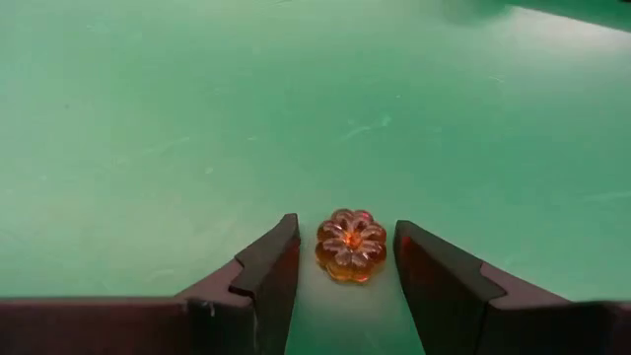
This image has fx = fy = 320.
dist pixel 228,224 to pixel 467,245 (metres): 0.08
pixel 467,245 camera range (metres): 0.11
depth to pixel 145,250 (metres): 0.11
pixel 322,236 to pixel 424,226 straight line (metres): 0.04
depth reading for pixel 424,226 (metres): 0.11
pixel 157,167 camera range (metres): 0.12
